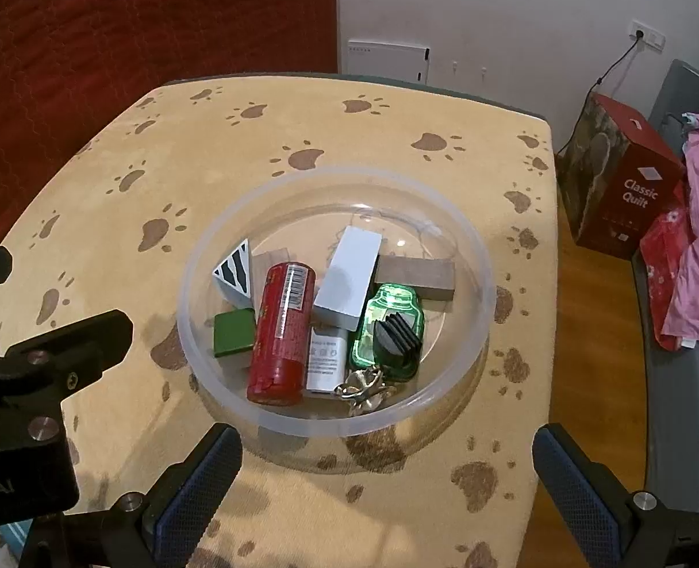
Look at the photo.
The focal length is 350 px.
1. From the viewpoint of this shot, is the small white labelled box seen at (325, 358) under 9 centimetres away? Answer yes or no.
No.
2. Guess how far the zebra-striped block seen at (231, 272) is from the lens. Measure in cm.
Around 24.6 centimetres.
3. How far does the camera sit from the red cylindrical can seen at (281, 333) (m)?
Approximately 0.201 metres.
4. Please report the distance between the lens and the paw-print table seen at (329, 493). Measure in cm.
Close to 18.5 centimetres.
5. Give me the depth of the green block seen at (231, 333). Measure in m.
Estimated at 0.222 metres.
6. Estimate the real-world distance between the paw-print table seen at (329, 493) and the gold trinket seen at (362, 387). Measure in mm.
My estimate is 69 millimetres.
